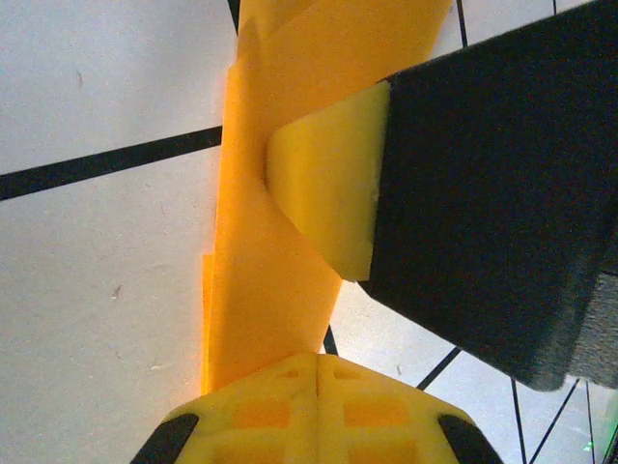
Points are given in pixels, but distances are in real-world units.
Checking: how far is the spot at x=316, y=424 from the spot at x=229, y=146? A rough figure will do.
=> 0.06 m
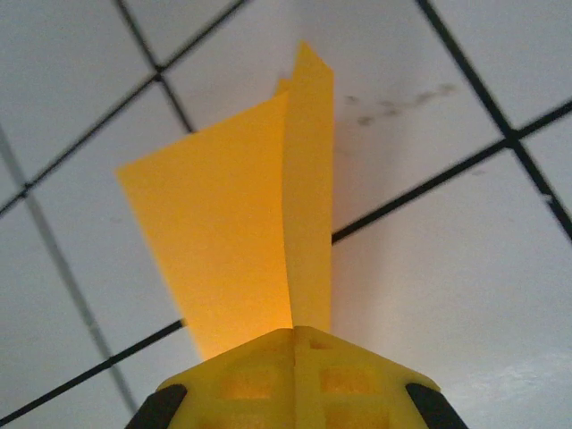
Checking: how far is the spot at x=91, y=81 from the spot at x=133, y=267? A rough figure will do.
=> 0.09 m
